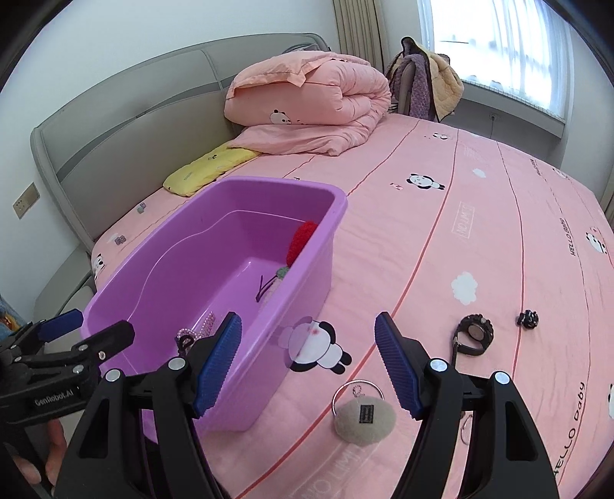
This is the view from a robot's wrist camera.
Say the depth of the spot at pixel x=426, y=193. A rough figure will do. about 60 cm
Measured from the camera, is the spot at pixel x=459, y=346 farther than the spot at pixel x=267, y=232? (Y/N) N
Check whether the distance from the camera to the spot at pixel x=254, y=433 exceeds 10 cm. (Y/N) Y
Pick the nearer of the spot at pixel x=341, y=455 and the spot at pixel x=383, y=371. the spot at pixel x=341, y=455
Tell me the distance from the viewpoint to the spot at pixel x=381, y=84. A rough figure will do. about 92 cm
If I drew a straight line from the spot at pixel x=459, y=346 to the spot at pixel x=383, y=371, how long would it be? A rough figure will do. about 13 cm
What is the Euclidean distance between the spot at pixel x=381, y=84 and the spot at pixel x=254, y=433? A rough figure will do. about 140 cm
